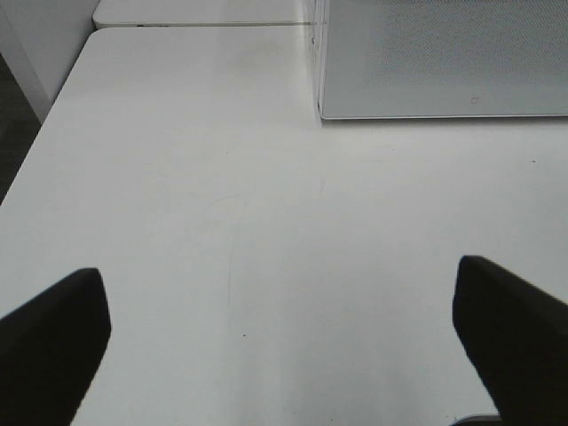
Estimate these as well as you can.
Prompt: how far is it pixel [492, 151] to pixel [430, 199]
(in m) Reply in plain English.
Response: Roughly 0.110 meters.

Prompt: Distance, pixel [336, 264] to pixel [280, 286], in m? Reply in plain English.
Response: About 0.058 meters apart.

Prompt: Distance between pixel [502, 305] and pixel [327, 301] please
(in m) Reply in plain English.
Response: Around 0.306 meters, point to point.

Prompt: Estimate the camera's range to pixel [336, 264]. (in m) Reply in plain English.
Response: That's 0.420 meters.

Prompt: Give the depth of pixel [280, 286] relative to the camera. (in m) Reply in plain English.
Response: Pixel [280, 286] sits about 0.407 meters away.

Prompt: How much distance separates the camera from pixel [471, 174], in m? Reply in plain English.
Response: 0.489 meters.

